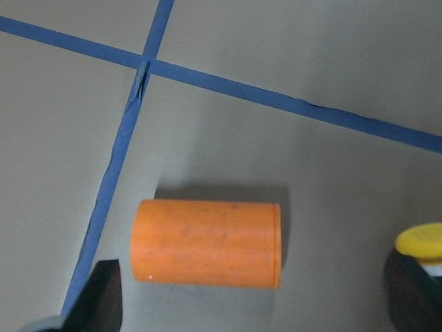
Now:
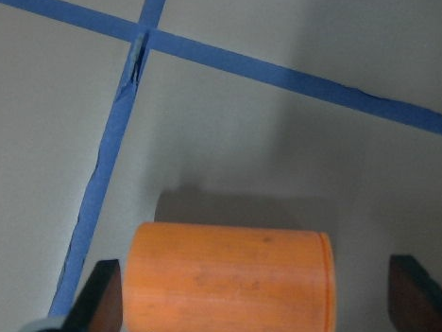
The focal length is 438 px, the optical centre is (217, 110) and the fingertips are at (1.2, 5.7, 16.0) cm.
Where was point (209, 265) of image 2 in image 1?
[191, 223]
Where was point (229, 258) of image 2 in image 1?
[206, 218]
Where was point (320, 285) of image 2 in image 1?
[270, 235]
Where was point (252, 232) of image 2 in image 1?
[225, 202]
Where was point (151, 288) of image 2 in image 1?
[150, 241]
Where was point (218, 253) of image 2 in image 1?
[198, 215]
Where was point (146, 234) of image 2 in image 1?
[147, 205]
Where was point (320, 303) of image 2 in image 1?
[270, 247]
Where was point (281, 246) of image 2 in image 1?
[244, 210]
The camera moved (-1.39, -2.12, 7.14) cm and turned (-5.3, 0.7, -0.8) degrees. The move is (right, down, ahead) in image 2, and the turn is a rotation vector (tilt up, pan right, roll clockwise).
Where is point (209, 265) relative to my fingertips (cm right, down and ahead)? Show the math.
In image 1: (191, 223)
Lens distortion: small
Without the rotation = (191, 223) rotated by (5.3, -0.7, 0.8) degrees = (185, 180)
Parallax in y = 180 - 265 = -85 px
Pixels from centre = 180 - 110 = 70 px
Depth = (focal length × move down - pixels from centre × move ahead) / parallax = (438 × (-2.12) - 70 × 7.14) / (-85) = (-928.56 - 499.8) / (-85) = -1428.36 / (-85) = 16.8 cm
Right of the camera = (x - centre x) × depth / focal length = (209 - 217) × 16.8 / 438 = -0.3 cm
Down from the camera = (y - centre y) × depth / focal length = (265 - 110) × 16.8 / 438 = 5.9 cm
Offset = (right, down, depth) - fingertips = (-0.3, 5.9, 16.8) - (1.2, 5.7, 16.0) = (-1.5, 0.2, 0.8) cm
Between the fingers? maybe
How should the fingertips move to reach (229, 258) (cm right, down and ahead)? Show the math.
In image 1: (206, 218)
Lens distortion: small
Without the rotation = (206, 218) rotated by (5.3, -0.7, 0.8) degrees = (200, 176)
Parallax in y = 176 - 258 = -82 px
Pixels from centre = 176 - 110 = 66 px
Depth = (focal length × move down - pixels from centre × move ahead) / parallax = (438 × (-2.12) - 66 × 7.14) / (-82) = (-928.56 - 471.24) / (-82) = -1399.8 / (-82) = 17.1 cm
Right of the camera = (x - centre x) × depth / focal length = (229 - 217) × 17.1 / 438 = 0.5 cm
Down from the camera = (y - centre y) × depth / focal length = (258 - 110) × 17.1 / 438 = 5.8 cm
Offset = (right, down, depth) - fingertips = (0.5, 5.8, 17.1) - (1.2, 5.7, 16.0) = (-0.7, 0.1, 1.1) cm
Between the fingers? maybe
